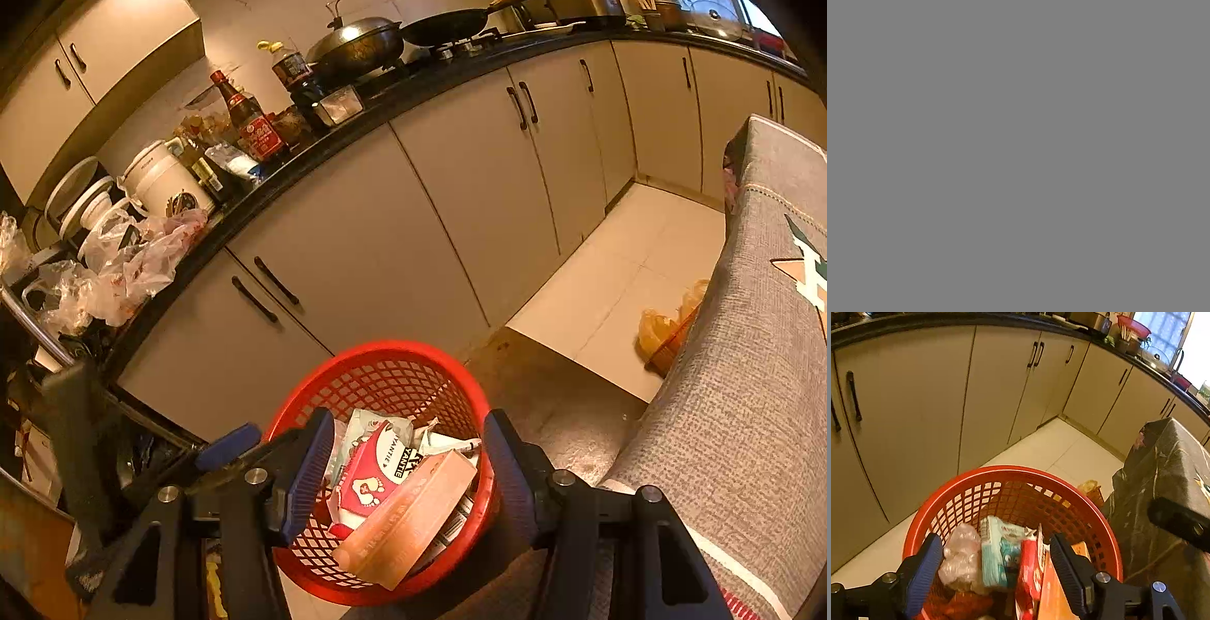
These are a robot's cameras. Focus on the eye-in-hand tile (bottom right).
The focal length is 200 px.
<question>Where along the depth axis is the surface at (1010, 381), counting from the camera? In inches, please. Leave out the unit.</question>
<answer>32.2</answer>
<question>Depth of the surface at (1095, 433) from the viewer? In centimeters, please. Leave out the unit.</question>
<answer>164.0</answer>
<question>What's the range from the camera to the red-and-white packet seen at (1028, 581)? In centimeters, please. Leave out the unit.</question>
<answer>15.0</answer>
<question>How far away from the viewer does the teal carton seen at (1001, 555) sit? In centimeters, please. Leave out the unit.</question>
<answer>17.7</answer>
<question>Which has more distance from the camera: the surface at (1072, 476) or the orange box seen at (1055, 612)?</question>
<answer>surface at (1072, 476)</answer>
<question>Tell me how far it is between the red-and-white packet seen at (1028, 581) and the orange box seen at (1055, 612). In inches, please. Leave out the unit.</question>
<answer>1.4</answer>
